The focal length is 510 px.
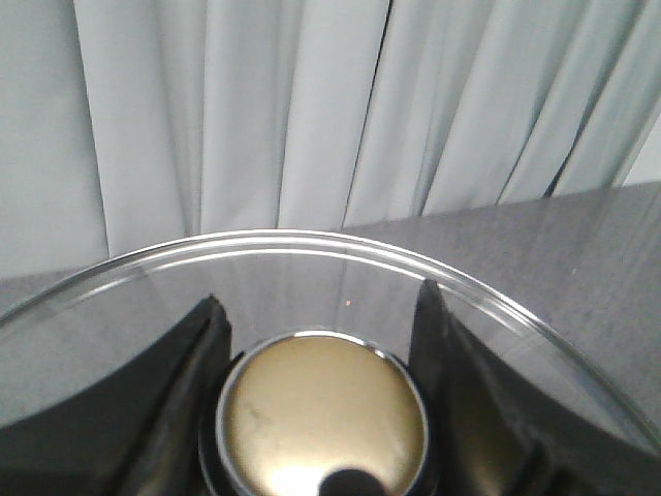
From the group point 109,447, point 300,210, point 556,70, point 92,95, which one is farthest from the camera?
point 556,70

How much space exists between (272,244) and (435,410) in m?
0.125

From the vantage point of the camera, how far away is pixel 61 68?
0.422 m

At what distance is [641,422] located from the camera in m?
0.143

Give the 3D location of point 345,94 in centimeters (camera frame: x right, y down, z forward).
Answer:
(1.5, -14.1, 54.7)

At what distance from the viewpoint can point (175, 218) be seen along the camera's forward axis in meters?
0.546

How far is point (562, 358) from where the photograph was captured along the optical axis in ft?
0.529

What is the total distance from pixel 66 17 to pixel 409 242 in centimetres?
44.3

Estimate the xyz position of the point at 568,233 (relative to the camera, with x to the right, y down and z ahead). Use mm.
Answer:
(342, 11, 736)

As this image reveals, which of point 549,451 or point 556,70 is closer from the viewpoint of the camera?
point 549,451

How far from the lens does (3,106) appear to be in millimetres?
415

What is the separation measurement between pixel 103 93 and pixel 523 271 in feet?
1.671

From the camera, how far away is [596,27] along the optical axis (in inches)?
25.00

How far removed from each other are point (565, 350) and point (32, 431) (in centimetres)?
15.0

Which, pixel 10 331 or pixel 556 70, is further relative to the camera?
pixel 556 70

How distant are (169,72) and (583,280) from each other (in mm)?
538

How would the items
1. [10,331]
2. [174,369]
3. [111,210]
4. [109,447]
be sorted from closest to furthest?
[109,447]
[174,369]
[10,331]
[111,210]

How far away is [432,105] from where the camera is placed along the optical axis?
0.616 metres

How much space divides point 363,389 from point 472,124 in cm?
60.0

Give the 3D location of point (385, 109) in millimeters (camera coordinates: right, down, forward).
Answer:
(62, -133, 582)

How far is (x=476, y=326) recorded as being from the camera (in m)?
0.174

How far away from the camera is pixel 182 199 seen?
0.542 m

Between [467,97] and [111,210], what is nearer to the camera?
[111,210]
